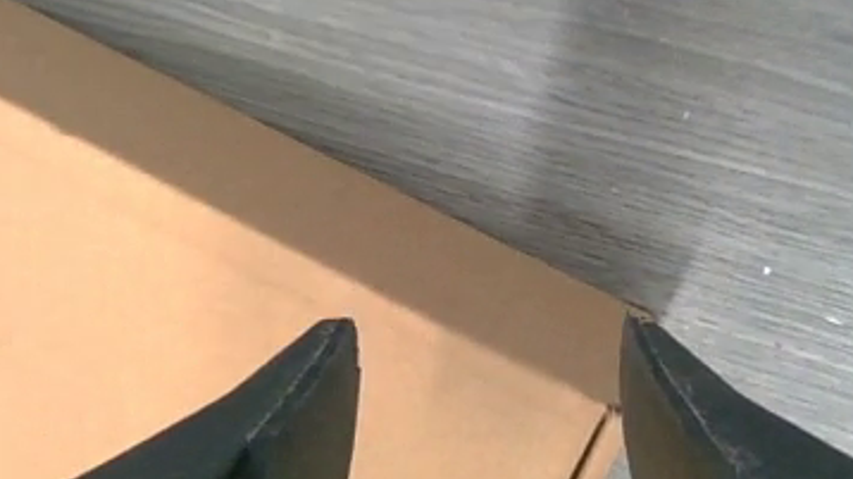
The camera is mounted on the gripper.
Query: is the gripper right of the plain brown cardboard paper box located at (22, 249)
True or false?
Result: True
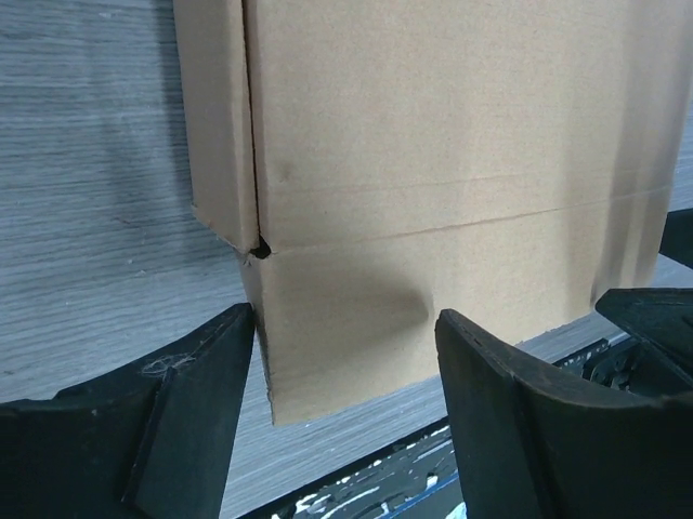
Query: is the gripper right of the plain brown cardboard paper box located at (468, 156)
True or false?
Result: False
